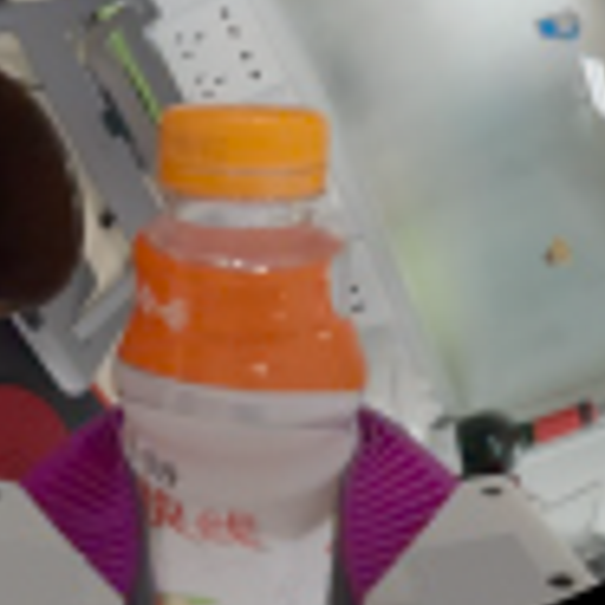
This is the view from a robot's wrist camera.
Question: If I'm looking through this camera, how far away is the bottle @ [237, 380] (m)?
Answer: 0.099 meters, roughly.

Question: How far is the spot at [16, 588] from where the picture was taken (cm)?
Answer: That's 7.2 centimeters.

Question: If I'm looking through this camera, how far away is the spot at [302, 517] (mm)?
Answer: 115 millimeters from the camera.

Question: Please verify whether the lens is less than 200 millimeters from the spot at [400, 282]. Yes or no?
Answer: No.

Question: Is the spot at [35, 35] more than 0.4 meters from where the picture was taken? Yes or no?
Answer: No.

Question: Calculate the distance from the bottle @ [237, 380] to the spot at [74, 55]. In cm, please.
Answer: Around 28.6 centimeters.

